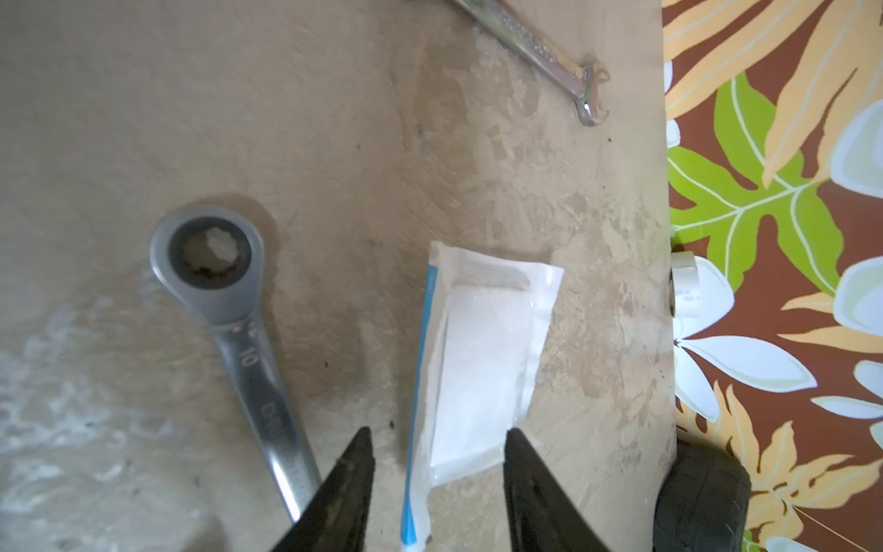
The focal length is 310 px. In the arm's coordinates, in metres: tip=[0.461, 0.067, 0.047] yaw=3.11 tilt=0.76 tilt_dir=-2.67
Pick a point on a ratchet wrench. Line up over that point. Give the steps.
Ratchet wrench: at (225, 297)
Where the gripper would land: (390, 406)
Error right in the image ≈ -0.050 m
Error up in the image ≈ 0.047 m
Image right, in the arm's axes = (cos(yaw), sin(yaw)) = (cos(3.11), sin(3.11)) = (-1.000, 0.032)
Image up, in the arm's axes = (-sin(yaw), cos(yaw)) = (-0.032, -1.000)
Move = error right * image right + error up * image up = -0.050 * (-1.000, 0.032) + 0.047 * (-0.032, -1.000) = (0.048, -0.049) m
Target = tip + move = (0.461, 0.067) + (0.048, -0.049) = (0.509, 0.018) m
Length of the move = sqrt(0.048^2 + (-0.049)^2) = 0.069 m
Lined up before moving (within 0.02 m)? 0.069 >= 0.02, so no
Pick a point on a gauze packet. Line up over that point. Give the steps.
Gauze packet: at (482, 353)
Where the gripper would land: (390, 406)
Error right in the image ≈ 0.046 m
Error up in the image ≈ 0.009 m
Image right, in the arm's axes = (cos(yaw), sin(yaw)) = (cos(3.11), sin(3.11)) = (-1.000, 0.032)
Image up, in the arm's axes = (-sin(yaw), cos(yaw)) = (-0.032, -1.000)
Move = error right * image right + error up * image up = 0.046 * (-1.000, 0.032) + 0.009 * (-0.032, -1.000) = (-0.046, -0.008) m
Target = tip + move = (0.461, 0.067) + (-0.046, -0.008) = (0.415, 0.059) m
Length of the move = sqrt((-0.046)^2 + (-0.008)^2) = 0.047 m
Lined up before moving (within 0.02 m)? 0.047 >= 0.02, so no
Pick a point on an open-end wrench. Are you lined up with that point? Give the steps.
Open-end wrench: at (541, 47)
Where the gripper would land: (390, 406)
Error right in the image ≈ 0.079 m
Error up in the image ≈ 0.141 m
Image right, in the arm's axes = (cos(yaw), sin(yaw)) = (cos(3.11), sin(3.11)) = (-1.000, 0.032)
Image up, in the arm's axes = (-sin(yaw), cos(yaw)) = (-0.032, -1.000)
Move = error right * image right + error up * image up = 0.079 * (-1.000, 0.032) + 0.141 * (-0.032, -1.000) = (-0.084, -0.138) m
Target = tip + move = (0.461, 0.067) + (-0.084, -0.138) = (0.377, -0.071) m
Length of the move = sqrt((-0.084)^2 + (-0.138)^2) = 0.162 m
Lined up (within 0.02 m)? 0.162 >= 0.02, so no
